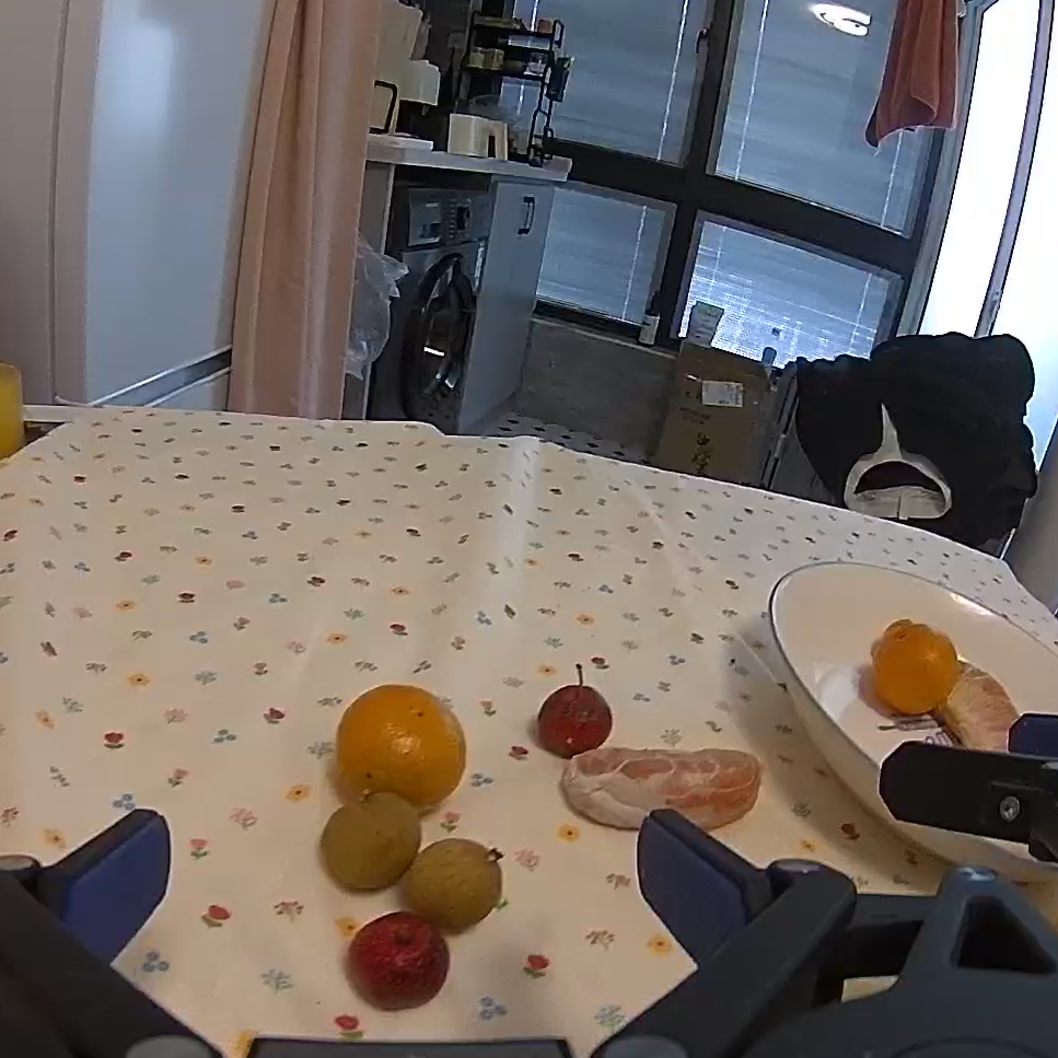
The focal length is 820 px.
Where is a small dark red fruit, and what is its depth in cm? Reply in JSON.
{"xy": [577, 718], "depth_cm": 27.6}
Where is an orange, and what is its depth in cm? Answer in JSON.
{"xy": [400, 743], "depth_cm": 23.6}
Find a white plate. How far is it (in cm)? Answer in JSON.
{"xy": [826, 609], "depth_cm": 34.7}
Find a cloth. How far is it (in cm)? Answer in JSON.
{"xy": [157, 609], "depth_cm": 32.1}
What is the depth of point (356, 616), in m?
0.338
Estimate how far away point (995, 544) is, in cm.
113.4
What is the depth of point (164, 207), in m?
0.896
